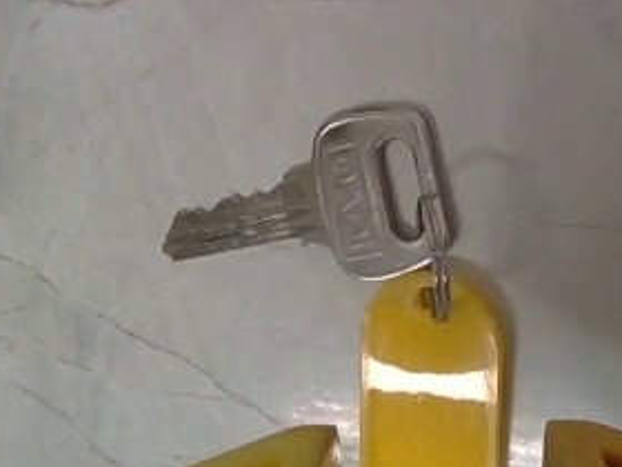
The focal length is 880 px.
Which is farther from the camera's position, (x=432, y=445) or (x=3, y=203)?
(x=3, y=203)

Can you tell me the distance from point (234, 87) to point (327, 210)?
0.083 feet

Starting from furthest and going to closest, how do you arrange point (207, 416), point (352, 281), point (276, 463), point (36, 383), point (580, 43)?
1. point (36, 383)
2. point (207, 416)
3. point (352, 281)
4. point (580, 43)
5. point (276, 463)

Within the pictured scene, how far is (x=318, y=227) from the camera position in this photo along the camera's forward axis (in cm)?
13.6

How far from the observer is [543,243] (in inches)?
4.61

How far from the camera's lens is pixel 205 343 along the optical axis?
0.153 metres

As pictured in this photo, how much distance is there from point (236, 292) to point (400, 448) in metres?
0.037

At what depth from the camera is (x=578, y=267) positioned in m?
0.115

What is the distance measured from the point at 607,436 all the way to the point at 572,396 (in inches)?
1.42

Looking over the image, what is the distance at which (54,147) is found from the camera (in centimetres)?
16.5

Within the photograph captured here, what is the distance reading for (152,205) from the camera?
0.155 m

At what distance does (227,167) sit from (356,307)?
0.031 m

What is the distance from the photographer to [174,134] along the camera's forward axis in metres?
0.149

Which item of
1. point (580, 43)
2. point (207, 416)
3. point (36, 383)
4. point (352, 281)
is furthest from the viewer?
point (36, 383)

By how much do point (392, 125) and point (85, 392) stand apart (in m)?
0.082

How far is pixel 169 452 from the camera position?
16.2 cm

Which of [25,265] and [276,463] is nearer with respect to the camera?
[276,463]

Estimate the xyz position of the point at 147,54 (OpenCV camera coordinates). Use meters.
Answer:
(-0.027, -0.030, 0.149)

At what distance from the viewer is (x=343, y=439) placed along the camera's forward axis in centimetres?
14.1

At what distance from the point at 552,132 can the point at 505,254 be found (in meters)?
0.019

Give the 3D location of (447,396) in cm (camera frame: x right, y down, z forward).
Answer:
(2.0, 2.3, 12.6)

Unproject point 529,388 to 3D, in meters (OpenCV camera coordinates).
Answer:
(0.031, 0.022, 0.122)

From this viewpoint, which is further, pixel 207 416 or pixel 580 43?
pixel 207 416
